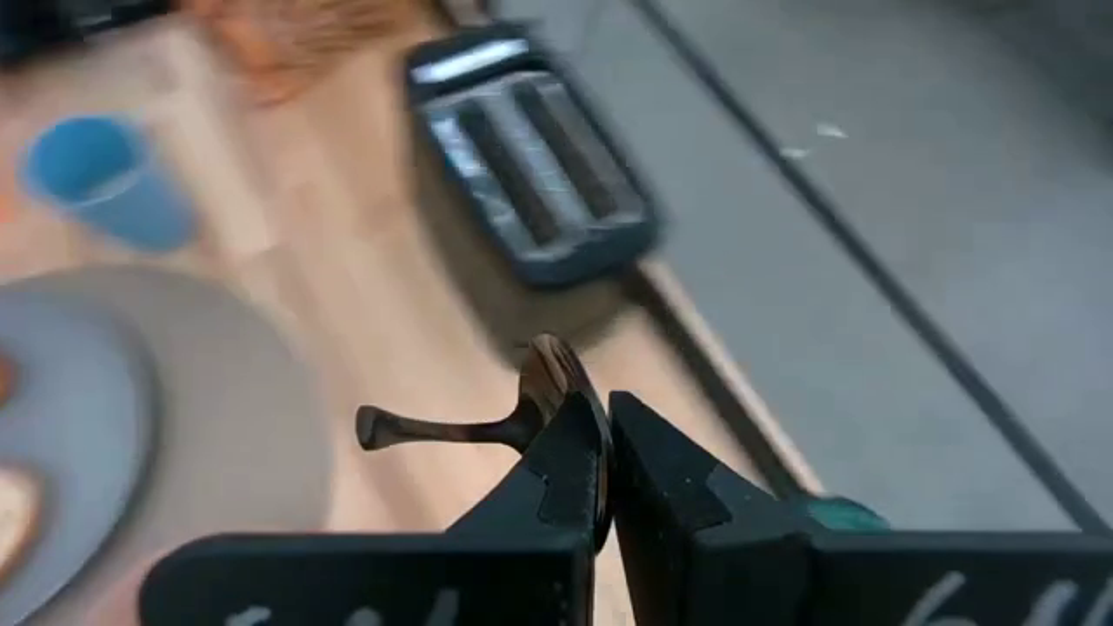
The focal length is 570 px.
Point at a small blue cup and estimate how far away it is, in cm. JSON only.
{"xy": [94, 173], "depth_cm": 43.5}
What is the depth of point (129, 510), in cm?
40.2
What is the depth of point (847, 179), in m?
1.701
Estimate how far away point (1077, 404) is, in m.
1.507
